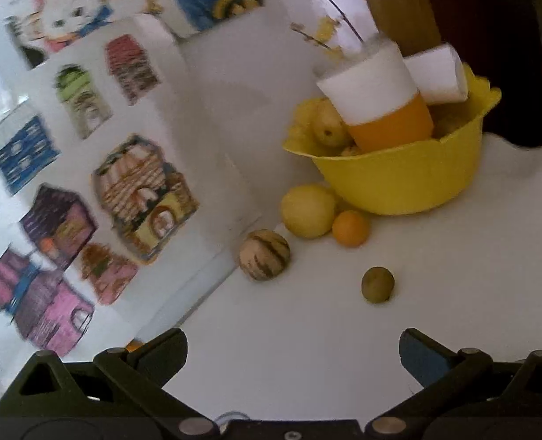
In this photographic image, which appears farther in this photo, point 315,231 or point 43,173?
point 315,231

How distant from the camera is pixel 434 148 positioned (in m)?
0.22

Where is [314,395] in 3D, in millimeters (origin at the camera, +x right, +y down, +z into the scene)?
(30, 125, 211)

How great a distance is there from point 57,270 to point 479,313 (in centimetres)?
34.3

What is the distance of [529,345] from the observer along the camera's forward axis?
0.514 feet

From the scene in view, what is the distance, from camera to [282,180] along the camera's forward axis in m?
0.38

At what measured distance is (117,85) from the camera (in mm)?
249

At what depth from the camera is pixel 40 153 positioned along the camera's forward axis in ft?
0.72

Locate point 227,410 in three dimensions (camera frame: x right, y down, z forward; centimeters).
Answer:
(-3.7, 15.1, 23.0)

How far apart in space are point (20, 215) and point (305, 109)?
31.0 centimetres

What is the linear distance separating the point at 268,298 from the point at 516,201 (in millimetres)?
259

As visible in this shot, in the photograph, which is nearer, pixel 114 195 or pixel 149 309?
pixel 114 195

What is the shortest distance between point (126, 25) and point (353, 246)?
295mm

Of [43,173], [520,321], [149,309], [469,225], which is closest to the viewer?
[520,321]

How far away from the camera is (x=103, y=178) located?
259 millimetres

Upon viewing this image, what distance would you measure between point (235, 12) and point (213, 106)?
0.359ft

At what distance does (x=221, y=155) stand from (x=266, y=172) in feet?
0.20

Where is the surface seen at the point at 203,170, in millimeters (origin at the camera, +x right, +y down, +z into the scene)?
(-66, -49, 316)

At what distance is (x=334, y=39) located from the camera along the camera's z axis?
11.67 inches

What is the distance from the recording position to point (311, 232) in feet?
1.08

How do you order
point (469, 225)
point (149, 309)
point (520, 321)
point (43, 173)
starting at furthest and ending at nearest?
point (149, 309) > point (469, 225) > point (43, 173) > point (520, 321)

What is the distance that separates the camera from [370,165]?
0.24 metres

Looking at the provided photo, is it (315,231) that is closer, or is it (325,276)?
(325,276)
